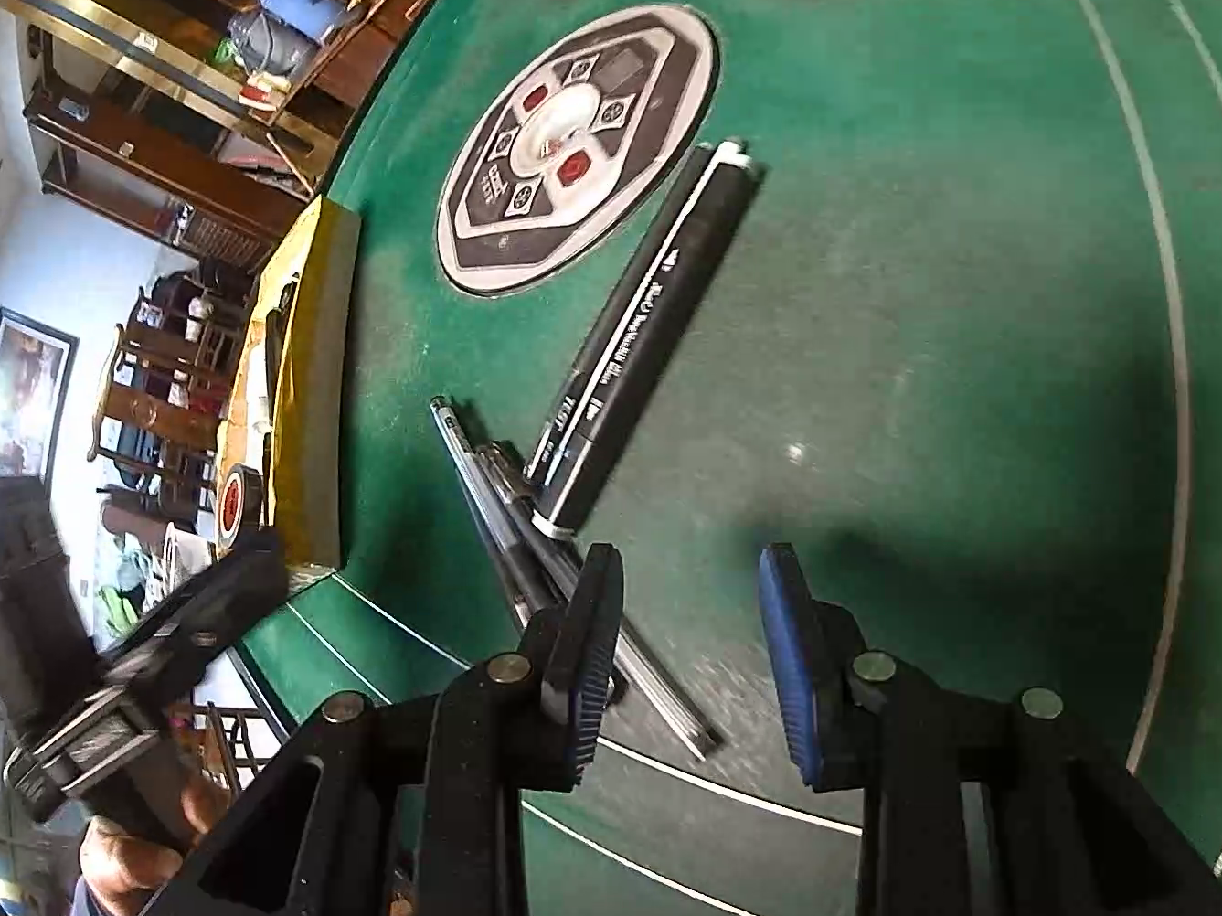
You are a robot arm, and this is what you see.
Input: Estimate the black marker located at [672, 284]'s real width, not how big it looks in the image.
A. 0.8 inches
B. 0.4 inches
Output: A.
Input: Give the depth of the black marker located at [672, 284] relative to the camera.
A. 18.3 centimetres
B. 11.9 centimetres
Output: A.
